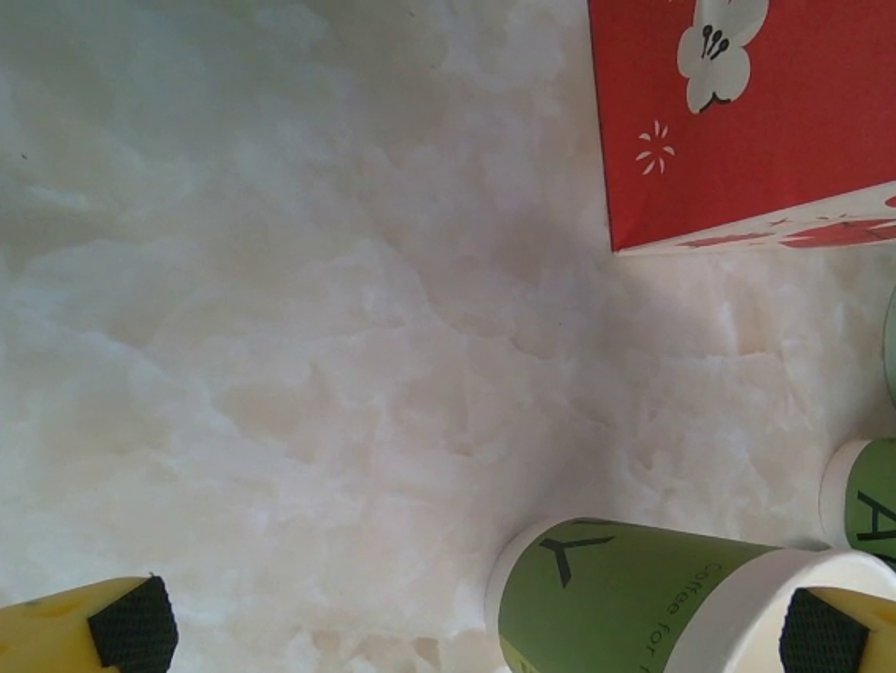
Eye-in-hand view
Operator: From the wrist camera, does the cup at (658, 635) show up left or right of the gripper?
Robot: right
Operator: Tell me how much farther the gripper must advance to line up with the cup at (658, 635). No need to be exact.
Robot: 4 centimetres
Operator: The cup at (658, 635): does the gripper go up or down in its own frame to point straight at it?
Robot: down
